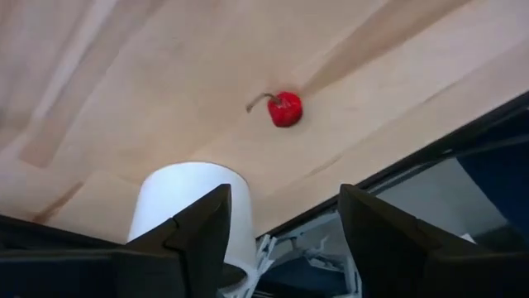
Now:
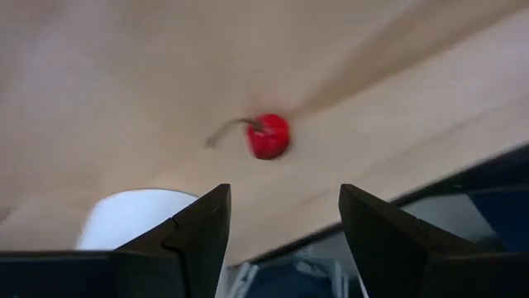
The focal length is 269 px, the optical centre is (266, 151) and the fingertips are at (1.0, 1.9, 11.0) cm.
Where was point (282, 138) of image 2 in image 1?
[296, 110]
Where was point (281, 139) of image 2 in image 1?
[295, 111]
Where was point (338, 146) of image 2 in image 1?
[341, 117]
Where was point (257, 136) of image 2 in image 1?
[276, 108]
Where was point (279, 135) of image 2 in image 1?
[294, 108]
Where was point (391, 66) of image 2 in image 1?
[381, 45]
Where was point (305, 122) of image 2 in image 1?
[314, 95]
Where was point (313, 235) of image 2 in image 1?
[323, 205]
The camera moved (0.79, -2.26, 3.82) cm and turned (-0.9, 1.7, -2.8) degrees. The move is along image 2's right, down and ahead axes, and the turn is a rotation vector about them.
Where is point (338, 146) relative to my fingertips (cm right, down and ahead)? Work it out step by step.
Match in image 1: (341, 117)
Lens distortion: small
Without the rotation = (341, 117) rotated by (0.9, -1.7, 2.8) degrees = (334, 116)
Shift in y = 116 - 146 = -30 px
Pixels from centre = 116 - 151 = -35 px
Depth = (focal length · move down - pixels from centre · move ahead) / shift = (269 · (-2.26) - (-35) · 3.82) / (-30) = (-607.94 - (-133.7)) / (-30) = -474.24 / (-30) = 15.8 cm
Right of the camera = (x - centre x) · depth / focal length = (338 - 266) · 15.8 / 269 = 4.2 cm
Down from the camera = (y - centre y) · depth / focal length = (146 - 151) · 15.8 / 269 = -0.3 cm
Offset = (right, down, depth) - fingertips = (4.2, -0.3, 15.8) - (1.0, 1.9, 11.0) = (3.2, -2.2, 4.8) cm
Between the fingers? no
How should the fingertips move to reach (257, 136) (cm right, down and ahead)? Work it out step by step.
Match in image 1: (276, 108)
Lens distortion: small
Without the rotation = (276, 108) rotated by (0.9, -1.7, 2.8) degrees = (270, 104)
Shift in y = 104 - 136 = -32 px
Pixels from centre = 104 - 151 = -47 px
Depth = (focal length · move down - pixels from centre · move ahead) / shift = (269 · (-2.26) - (-47) · 3.82) / (-32) = (-607.94 - (-179.54)) / (-32) = -428.4 / (-32) = 13.4 cm
Right of the camera = (x - centre x) · depth / focal length = (257 - 266) · 13.4 / 269 = -0.4 cm
Down from the camera = (y - centre y) · depth / focal length = (136 - 151) · 13.4 / 269 = -0.7 cm
Offset = (right, down, depth) - fingertips = (-0.4, -0.7, 13.4) - (1.0, 1.9, 11.0) = (-1.4, -2.6, 2.4) cm
Between the fingers? no
